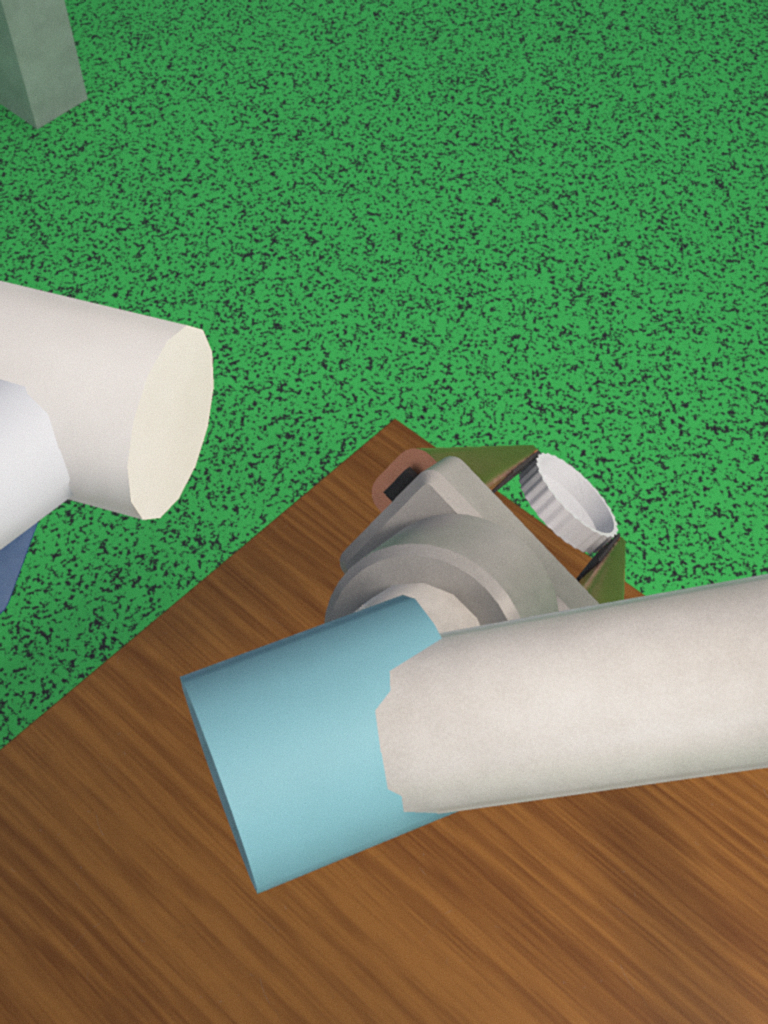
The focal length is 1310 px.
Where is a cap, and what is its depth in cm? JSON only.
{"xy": [572, 498], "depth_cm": 61.4}
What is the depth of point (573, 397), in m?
2.233
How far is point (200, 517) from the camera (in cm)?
209.8
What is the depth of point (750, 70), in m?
2.750
